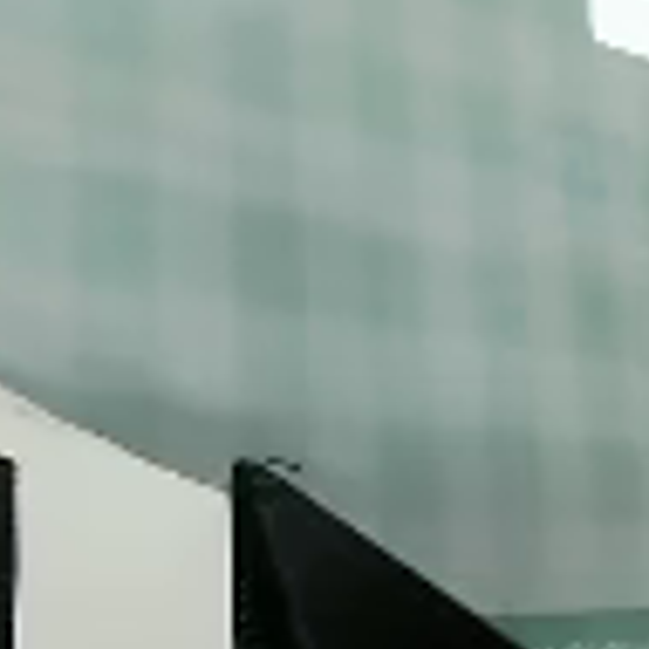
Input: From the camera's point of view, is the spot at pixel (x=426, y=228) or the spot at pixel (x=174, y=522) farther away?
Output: the spot at pixel (x=426, y=228)
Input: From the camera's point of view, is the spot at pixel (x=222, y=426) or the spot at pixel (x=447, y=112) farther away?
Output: the spot at pixel (x=447, y=112)
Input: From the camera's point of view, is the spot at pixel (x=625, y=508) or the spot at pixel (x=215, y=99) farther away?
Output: the spot at pixel (x=625, y=508)
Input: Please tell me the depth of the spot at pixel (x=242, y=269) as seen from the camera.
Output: ~609mm
